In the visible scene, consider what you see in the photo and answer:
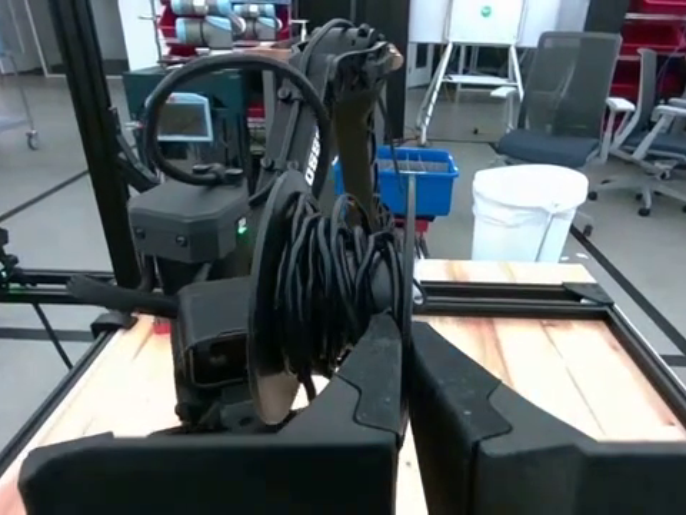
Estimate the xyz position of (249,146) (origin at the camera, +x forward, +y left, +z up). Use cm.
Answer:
(249.3, 49.8, 59.2)

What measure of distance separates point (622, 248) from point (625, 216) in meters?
0.564

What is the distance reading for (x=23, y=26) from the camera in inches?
203.75

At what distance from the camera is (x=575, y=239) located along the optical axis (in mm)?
2674

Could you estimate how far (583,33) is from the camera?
257.5 centimetres

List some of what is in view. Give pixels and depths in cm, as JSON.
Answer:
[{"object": "white bucket", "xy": [529, 212], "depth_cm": 167.1}]

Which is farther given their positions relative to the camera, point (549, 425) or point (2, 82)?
point (2, 82)

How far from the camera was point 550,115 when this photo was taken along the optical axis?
278.0 cm

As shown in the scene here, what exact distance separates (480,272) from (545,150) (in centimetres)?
190.4

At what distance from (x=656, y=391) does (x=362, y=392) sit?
63.9cm

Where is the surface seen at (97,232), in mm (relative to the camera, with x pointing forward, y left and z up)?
(2629, 1372, 140)

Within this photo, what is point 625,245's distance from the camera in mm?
2621

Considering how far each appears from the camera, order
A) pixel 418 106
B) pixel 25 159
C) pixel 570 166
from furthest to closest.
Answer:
1. pixel 418 106
2. pixel 25 159
3. pixel 570 166

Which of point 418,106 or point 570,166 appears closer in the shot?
point 570,166

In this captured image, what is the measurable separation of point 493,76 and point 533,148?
267.0 centimetres

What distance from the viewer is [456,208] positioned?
9.612 feet

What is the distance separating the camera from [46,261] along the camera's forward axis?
7.656 ft

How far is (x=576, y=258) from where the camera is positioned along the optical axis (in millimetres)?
2471
